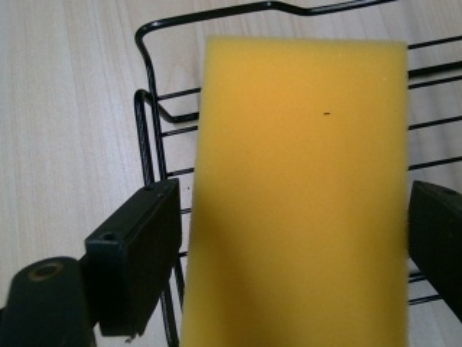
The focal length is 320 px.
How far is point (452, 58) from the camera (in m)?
0.174
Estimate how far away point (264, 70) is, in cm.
10.5
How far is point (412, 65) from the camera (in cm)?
17.4
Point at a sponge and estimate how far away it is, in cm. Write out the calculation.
Pixel: (301, 180)
Endpoints: (194, 191), (404, 191)
Span in the image = 404 - 194 = 210 px
Actual span ~ 6.3 cm
Distance from the camera = focal length * actual span / span in the image = 320 * 6.3 / 210 = 9.6 cm
